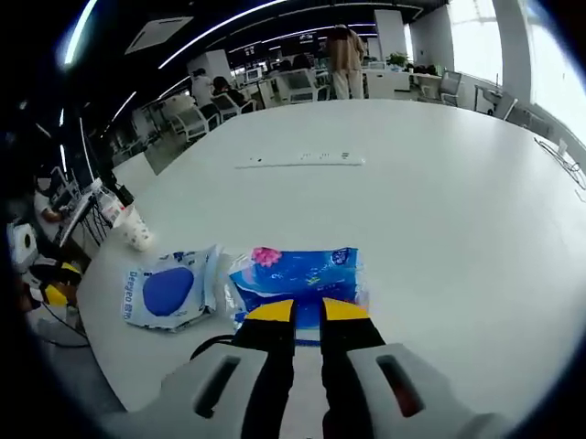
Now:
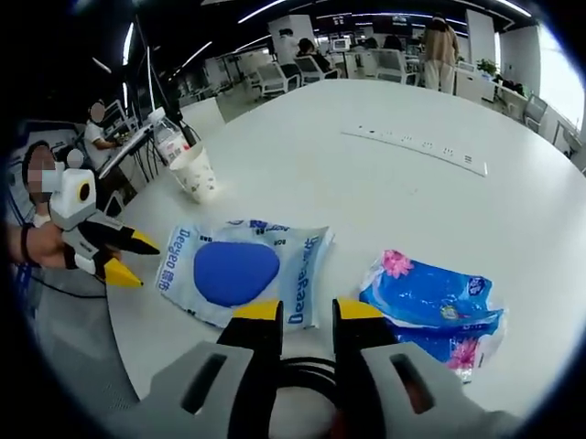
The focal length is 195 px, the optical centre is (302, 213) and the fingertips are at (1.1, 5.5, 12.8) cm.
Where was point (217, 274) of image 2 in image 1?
[158, 295]
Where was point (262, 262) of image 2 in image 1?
[183, 278]
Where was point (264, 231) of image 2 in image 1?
[182, 258]
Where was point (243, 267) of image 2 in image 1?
[172, 285]
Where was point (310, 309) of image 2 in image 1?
[205, 299]
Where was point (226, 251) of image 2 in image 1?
[161, 278]
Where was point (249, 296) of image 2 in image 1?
[178, 304]
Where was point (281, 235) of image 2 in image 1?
[191, 257]
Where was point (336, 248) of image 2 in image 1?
[227, 256]
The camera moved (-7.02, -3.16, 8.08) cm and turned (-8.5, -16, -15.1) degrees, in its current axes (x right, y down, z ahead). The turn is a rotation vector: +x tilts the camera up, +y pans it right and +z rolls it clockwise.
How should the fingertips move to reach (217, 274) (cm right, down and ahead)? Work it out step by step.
Same point in image 1: (158, 295)
Lens distortion: too large to triangulate
Depth by eye ≈ 18.3 cm
Right of the camera ≈ -8.9 cm
Down from the camera ≈ 6.4 cm
Offset = (right, down, depth) − fingertips = (-8.9, 6.4, 18.3) − (1.1, 5.5, 12.8) = (-10.0, 0.9, 5.5) cm
Would closing now pinch that exact spot? no
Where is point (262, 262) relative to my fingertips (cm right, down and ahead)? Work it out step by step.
Same point in image 1: (183, 278)
Lens distortion: too large to triangulate
Depth by eye ≈ 18.5 cm
Right of the camera ≈ -3.9 cm
Down from the camera ≈ 4.8 cm
Offset = (right, down, depth) − fingertips = (-3.9, 4.8, 18.5) − (1.1, 5.5, 12.8) = (-5.0, -0.7, 5.7) cm
Would closing now pinch that exact spot? no
